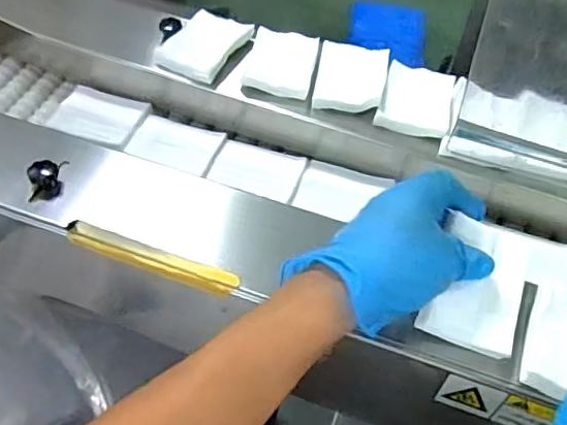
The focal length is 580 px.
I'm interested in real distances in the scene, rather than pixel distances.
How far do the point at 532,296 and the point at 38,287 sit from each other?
2.138ft

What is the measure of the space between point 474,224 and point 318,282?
15.7 cm

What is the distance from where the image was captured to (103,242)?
1.524 ft

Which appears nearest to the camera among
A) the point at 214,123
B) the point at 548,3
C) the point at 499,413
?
the point at 499,413

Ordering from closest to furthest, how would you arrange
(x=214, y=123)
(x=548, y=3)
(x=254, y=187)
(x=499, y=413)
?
(x=499, y=413)
(x=254, y=187)
(x=214, y=123)
(x=548, y=3)

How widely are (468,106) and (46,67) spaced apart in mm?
470

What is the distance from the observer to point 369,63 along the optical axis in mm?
604

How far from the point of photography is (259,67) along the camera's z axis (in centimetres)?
61.5

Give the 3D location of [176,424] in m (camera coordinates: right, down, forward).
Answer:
(-0.054, 0.107, 0.297)

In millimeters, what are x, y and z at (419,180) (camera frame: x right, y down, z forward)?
(95, -23, 404)

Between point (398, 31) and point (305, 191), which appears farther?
point (398, 31)

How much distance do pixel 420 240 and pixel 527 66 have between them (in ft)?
1.746

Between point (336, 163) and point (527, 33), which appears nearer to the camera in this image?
point (336, 163)

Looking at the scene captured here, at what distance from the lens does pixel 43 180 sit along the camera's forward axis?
19.53 inches

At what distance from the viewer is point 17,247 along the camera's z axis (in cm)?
81.9

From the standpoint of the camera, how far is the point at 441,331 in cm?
40.8

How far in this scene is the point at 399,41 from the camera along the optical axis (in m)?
0.999

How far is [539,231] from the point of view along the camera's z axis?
1.912 feet

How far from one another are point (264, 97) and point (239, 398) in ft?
1.196

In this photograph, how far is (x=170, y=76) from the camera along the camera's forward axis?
608 mm

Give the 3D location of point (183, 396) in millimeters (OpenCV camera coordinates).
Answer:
(-52, 95, 304)

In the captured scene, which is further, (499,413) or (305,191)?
(305,191)

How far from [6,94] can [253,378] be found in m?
0.511
